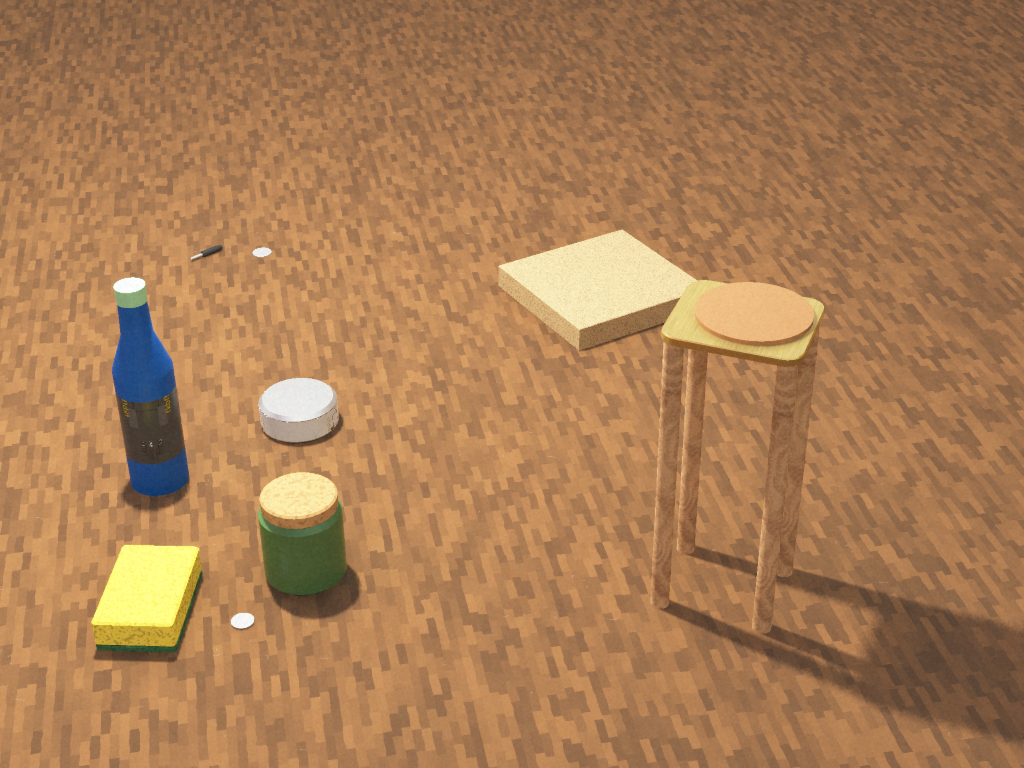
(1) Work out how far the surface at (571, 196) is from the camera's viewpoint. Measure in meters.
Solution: 2.21
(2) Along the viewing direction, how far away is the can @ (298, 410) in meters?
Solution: 1.69
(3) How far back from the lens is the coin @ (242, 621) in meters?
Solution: 1.46
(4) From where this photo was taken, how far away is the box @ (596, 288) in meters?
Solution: 1.92
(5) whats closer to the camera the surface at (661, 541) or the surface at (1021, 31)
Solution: surface at (661, 541)
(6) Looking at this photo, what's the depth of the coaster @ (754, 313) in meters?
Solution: 1.33
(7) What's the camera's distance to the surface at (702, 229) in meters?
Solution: 2.12
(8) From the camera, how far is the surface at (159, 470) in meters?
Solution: 1.61
